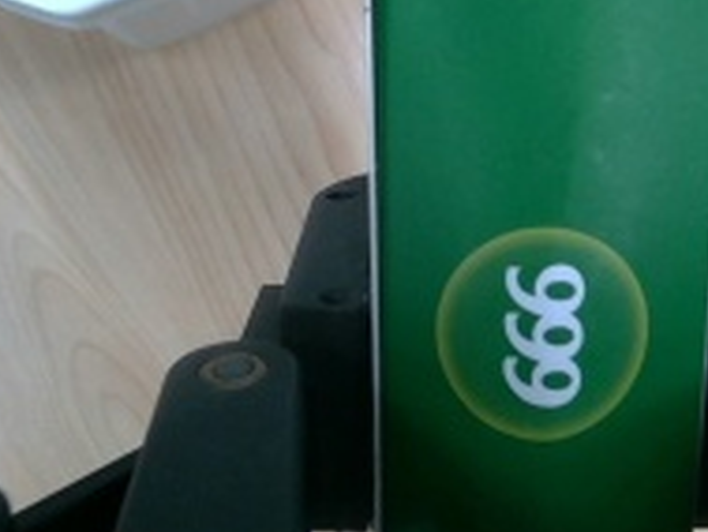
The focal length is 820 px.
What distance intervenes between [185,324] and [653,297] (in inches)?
10.20

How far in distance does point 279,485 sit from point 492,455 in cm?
2.1

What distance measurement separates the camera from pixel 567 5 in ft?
0.20

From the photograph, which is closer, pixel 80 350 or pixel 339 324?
pixel 339 324

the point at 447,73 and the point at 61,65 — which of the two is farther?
the point at 61,65

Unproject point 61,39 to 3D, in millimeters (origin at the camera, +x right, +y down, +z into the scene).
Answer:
(-103, -81, 295)

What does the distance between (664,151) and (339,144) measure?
0.818 ft

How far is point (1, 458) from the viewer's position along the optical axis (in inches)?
12.21

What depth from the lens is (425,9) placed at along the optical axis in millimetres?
63

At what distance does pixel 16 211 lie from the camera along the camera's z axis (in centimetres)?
30.1

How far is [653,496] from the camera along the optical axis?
0.238 feet

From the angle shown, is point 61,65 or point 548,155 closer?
point 548,155

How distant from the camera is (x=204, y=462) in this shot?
0.07 meters

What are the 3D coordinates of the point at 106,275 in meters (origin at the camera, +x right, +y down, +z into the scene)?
(-0.088, 0.003, 0.306)

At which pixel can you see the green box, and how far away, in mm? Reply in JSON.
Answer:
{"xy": [552, 31], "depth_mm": 62}

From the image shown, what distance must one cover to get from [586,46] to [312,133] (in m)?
0.25

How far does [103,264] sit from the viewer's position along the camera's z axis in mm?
306

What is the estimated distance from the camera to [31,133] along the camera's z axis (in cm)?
29.8
